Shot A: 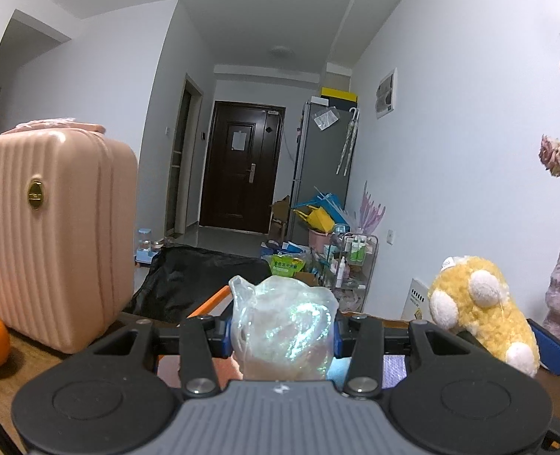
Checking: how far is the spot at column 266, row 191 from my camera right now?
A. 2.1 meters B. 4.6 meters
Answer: B. 4.6 meters
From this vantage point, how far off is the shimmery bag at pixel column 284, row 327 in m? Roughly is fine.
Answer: 0.1 meters
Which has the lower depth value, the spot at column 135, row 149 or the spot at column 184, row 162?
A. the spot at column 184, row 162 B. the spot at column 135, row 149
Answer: B. the spot at column 135, row 149
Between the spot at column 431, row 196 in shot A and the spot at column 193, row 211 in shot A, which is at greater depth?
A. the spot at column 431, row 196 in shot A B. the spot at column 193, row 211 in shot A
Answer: B. the spot at column 193, row 211 in shot A
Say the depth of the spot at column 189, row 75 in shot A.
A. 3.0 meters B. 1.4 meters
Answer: A. 3.0 meters
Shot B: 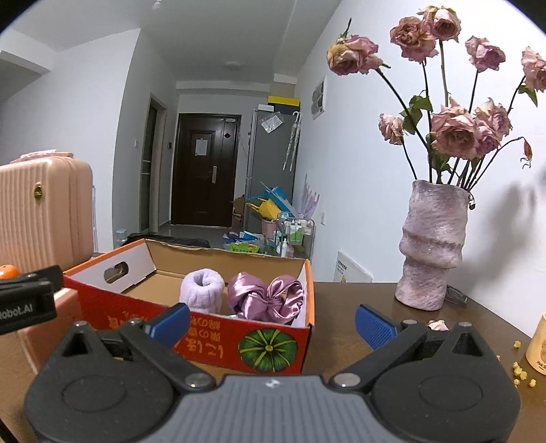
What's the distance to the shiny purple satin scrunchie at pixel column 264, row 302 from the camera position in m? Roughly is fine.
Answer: 0.3 meters
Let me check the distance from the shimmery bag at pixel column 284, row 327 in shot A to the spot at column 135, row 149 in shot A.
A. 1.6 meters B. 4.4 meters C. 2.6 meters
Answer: C. 2.6 meters
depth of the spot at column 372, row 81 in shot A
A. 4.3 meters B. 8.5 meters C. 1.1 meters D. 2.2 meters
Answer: D. 2.2 meters
